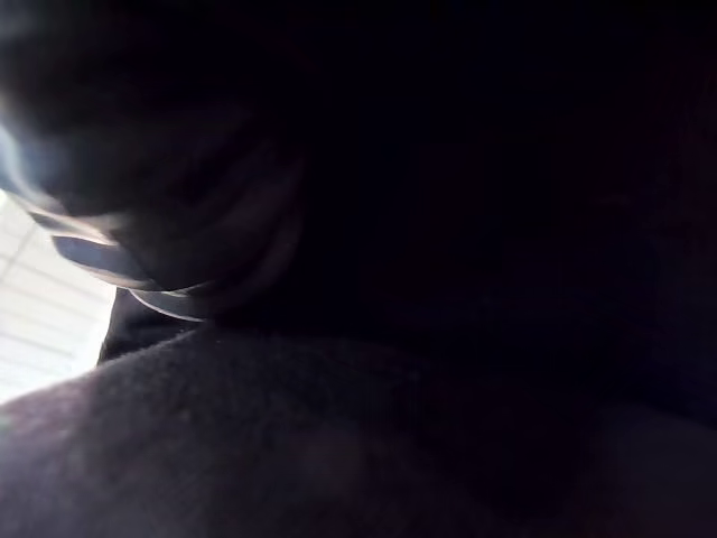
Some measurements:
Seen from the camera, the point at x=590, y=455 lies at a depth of 6.2 cm.
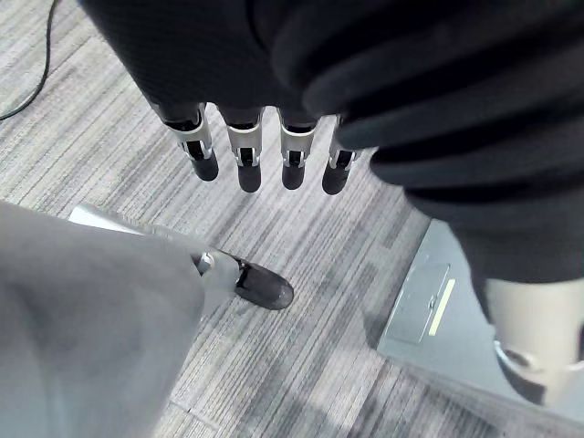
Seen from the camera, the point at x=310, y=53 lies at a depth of 5.5 cm.
